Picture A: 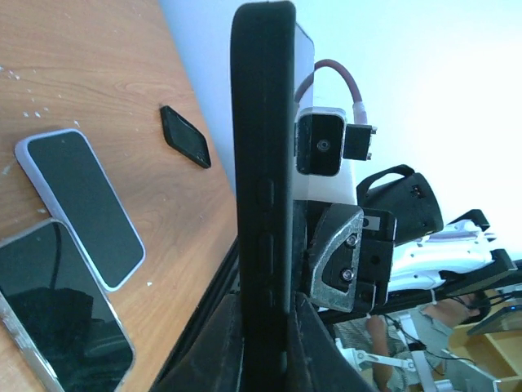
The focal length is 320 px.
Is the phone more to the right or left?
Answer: left
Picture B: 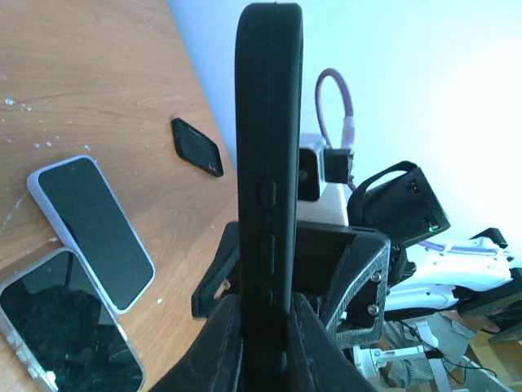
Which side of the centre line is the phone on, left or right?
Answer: left
